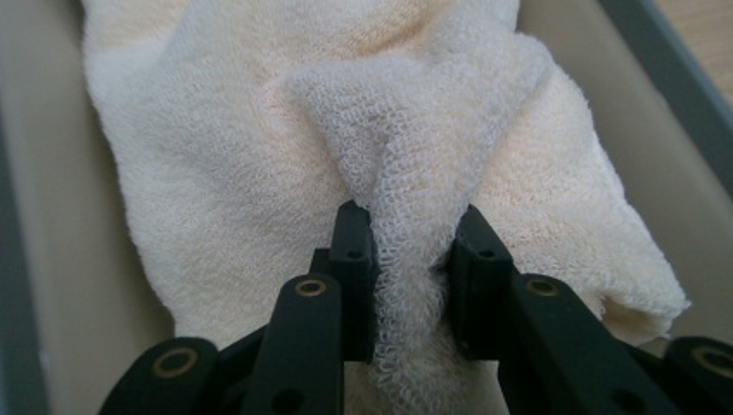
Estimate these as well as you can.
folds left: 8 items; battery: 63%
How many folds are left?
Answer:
8 items
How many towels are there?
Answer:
Just one.
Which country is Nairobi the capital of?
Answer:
Kenya
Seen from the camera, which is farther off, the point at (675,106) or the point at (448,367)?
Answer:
point at (675,106)
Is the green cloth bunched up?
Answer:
It's bunched up, but it's cream, not green.
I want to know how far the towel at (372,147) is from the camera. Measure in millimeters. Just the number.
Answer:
91
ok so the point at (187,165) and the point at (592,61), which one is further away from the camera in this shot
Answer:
point at (592,61)
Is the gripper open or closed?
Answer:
The gripper is partly closed, with fabric between its jaws.
